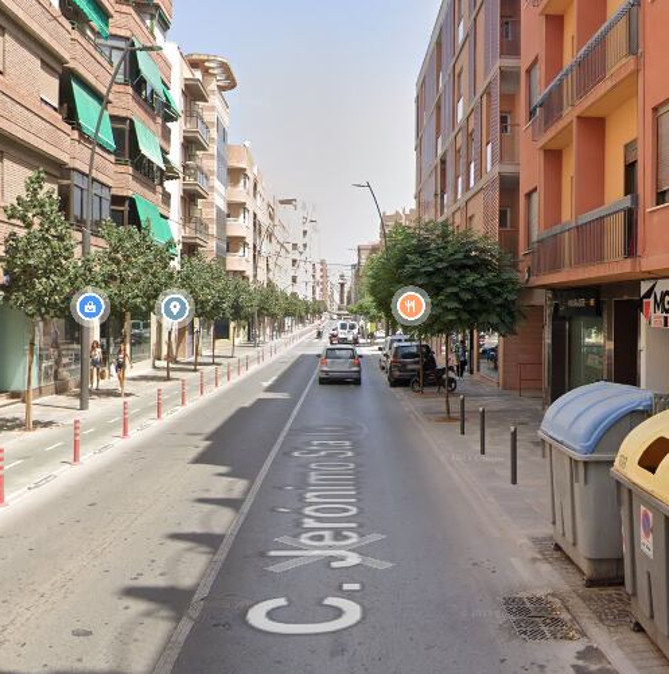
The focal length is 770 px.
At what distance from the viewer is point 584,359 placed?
67.1 ft

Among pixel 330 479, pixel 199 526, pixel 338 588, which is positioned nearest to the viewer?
pixel 338 588

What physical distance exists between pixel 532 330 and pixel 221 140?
130ft

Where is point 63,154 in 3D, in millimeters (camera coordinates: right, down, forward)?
(-8521, -5762, 23914)

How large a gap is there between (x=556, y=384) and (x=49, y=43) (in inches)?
699

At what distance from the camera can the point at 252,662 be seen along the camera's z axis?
5.56 meters

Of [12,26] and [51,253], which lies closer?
[51,253]

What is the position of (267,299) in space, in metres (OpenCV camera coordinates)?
(-5.96, -3.32, 67.61)

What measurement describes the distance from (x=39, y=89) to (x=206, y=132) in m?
31.0

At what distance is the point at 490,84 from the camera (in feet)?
95.3

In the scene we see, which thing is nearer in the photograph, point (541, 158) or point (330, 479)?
point (330, 479)

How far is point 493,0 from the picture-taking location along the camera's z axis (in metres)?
29.0

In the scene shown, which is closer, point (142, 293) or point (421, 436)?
point (421, 436)

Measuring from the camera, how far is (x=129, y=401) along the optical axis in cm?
2410

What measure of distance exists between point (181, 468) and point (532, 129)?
1422cm

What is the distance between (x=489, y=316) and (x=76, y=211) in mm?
14372

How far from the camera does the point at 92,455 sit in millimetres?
14453

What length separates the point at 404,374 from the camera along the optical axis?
30.0m

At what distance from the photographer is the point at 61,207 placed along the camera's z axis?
25.2 m

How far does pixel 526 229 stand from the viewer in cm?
2368

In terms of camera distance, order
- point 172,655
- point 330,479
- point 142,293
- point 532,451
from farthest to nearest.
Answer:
1. point 142,293
2. point 532,451
3. point 330,479
4. point 172,655

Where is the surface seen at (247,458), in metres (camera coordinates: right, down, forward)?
(-1.64, 2.27, 14.32)

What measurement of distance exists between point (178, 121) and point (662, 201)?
121ft
